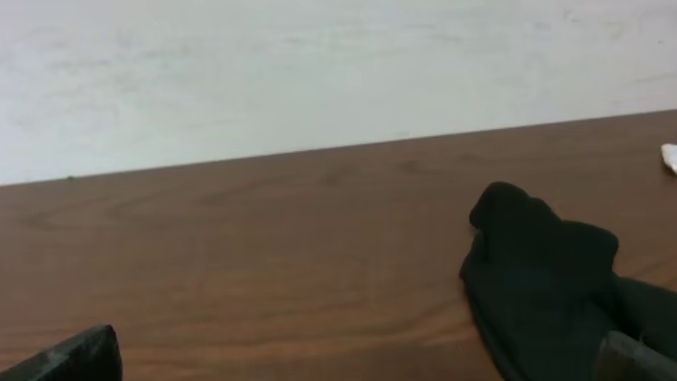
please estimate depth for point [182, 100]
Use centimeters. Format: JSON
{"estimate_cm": 58.7}
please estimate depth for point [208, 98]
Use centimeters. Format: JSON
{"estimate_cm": 58.7}
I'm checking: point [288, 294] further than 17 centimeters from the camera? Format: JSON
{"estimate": true}
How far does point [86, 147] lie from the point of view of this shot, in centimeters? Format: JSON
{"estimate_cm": 60.9}
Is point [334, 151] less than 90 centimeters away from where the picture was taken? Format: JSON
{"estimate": true}
